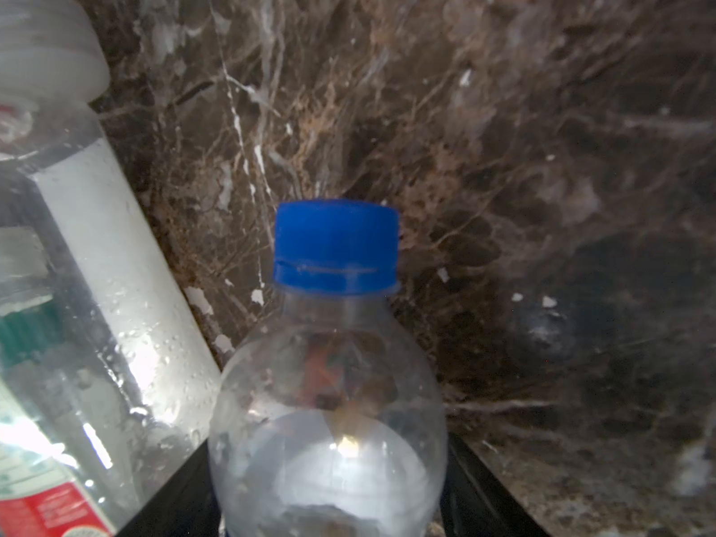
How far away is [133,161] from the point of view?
0.11 meters

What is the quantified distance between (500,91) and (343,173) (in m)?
0.05

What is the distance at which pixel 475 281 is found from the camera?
0.312 ft

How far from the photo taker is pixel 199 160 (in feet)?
0.35

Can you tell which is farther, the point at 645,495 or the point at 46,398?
the point at 645,495

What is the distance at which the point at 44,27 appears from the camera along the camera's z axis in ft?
0.26

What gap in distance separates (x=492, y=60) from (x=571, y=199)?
0.04m

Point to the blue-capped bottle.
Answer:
[327,395]

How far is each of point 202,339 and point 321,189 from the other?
0.07 meters

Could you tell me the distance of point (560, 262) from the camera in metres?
0.09

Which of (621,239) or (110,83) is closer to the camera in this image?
(621,239)

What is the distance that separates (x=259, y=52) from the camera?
94mm

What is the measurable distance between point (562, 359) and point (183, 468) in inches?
4.29

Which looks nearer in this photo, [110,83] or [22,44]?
[22,44]

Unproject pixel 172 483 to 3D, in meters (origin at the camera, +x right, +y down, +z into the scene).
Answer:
(-0.044, 0.048, 0.066)

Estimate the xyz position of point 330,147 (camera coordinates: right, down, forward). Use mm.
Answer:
(-9, -35, 95)

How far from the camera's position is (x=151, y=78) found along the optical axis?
10.3cm

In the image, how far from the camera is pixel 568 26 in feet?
0.26
